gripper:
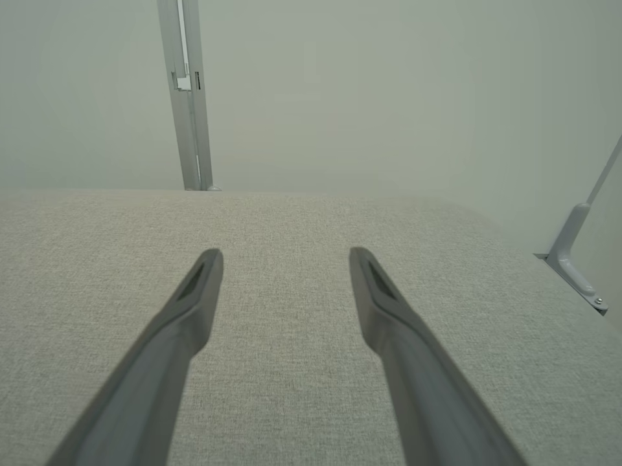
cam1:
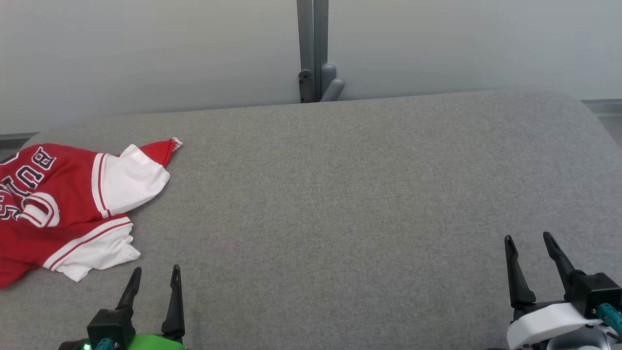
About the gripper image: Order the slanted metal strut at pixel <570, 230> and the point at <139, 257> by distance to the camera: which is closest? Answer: The point at <139, 257>.
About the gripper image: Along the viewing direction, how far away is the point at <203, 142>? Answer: 28.6in.
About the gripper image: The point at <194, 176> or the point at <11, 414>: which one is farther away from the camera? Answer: The point at <194, 176>.
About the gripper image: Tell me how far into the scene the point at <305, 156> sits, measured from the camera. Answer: 30.0in.
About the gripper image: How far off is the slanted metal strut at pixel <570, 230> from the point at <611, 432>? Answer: 33.3in.
